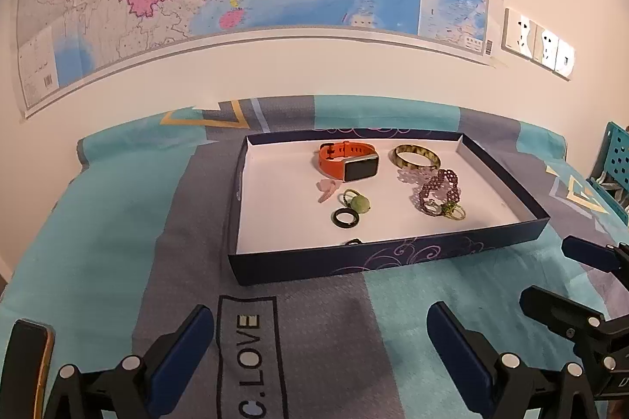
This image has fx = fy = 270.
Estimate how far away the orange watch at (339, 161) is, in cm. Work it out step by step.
True size ≈ 6.2 cm
Endpoints: (318, 161), (378, 161)
Size in pixels = 378 − 318 = 60 px
Distance = focal length × true size ÷ size in pixels = 270 × 6.2 ÷ 60 = 27.9 cm
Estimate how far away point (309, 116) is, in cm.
36.9
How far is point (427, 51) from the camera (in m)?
0.325
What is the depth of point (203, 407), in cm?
11.4
